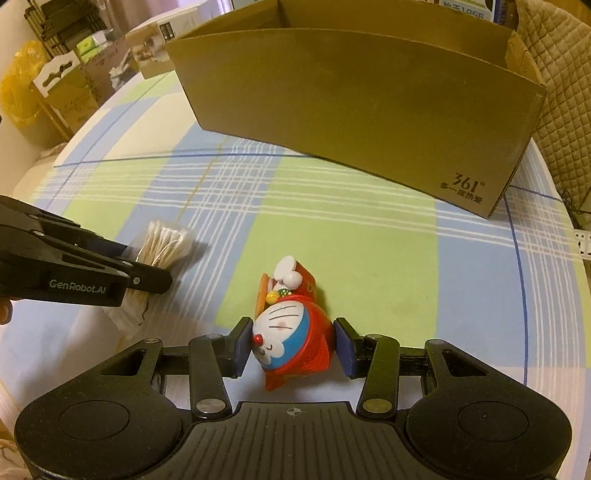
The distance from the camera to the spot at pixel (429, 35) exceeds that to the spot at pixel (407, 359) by 7 inches.
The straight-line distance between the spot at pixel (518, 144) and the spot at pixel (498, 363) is 6 inches.
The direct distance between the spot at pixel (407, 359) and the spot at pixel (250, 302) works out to 5 inches.
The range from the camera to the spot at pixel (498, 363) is 5 inches.
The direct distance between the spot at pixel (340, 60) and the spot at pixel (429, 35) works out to 8 inches.
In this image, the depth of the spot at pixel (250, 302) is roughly 8 inches.
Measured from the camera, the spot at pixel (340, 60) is 6 inches away.
